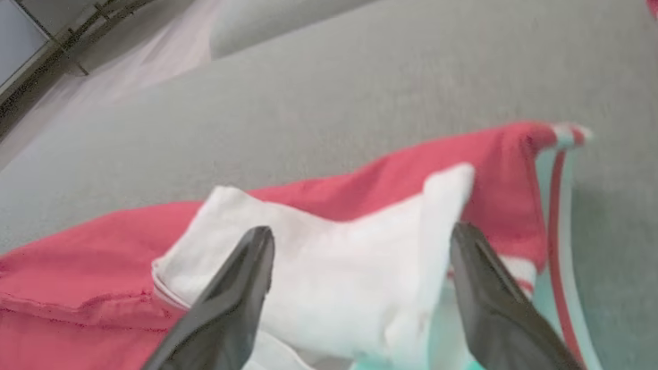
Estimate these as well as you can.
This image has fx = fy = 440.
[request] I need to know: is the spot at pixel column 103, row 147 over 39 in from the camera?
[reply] no
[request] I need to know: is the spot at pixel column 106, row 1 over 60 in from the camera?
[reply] yes
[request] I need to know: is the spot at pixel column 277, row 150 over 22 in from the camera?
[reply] no
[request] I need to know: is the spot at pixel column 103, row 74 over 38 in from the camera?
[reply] yes
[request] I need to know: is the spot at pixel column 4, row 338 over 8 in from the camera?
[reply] yes
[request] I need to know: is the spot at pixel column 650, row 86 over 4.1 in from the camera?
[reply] yes
